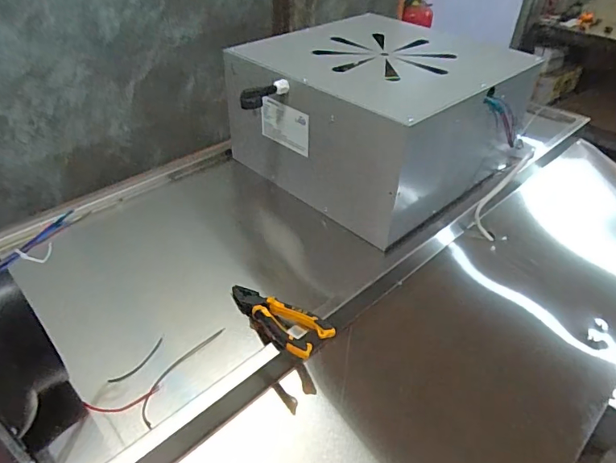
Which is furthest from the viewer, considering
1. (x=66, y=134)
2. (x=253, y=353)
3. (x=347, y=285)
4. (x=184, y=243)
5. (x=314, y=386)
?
(x=66, y=134)

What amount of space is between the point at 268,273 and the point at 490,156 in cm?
49.8

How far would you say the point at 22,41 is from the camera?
1.024 m

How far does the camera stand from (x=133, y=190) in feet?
2.839

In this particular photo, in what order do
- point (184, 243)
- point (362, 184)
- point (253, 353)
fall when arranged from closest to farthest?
point (253, 353) → point (362, 184) → point (184, 243)

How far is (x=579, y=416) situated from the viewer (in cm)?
66.4

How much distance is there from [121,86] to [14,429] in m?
1.023

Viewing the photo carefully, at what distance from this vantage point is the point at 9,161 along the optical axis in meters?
1.150

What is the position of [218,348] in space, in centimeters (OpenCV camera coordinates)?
(-11.2, 14.7, 56.5)

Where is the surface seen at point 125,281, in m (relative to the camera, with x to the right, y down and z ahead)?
(-0.363, 0.101, 0.900)

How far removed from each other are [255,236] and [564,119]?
32.19 inches

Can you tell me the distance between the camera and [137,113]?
4.340 feet

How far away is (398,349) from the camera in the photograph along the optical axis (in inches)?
26.24

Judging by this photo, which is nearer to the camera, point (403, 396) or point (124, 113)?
point (403, 396)

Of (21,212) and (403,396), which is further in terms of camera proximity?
(21,212)

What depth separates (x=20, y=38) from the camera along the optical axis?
101.8 cm

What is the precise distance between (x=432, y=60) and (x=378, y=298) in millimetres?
422

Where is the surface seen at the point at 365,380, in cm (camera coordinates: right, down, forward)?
(8.1, 20.9, 62.9)

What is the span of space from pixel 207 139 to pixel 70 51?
0.505 metres

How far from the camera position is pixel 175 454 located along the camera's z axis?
494 mm

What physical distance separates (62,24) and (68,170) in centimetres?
38.0

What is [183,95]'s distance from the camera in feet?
4.622

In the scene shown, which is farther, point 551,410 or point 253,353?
point 551,410
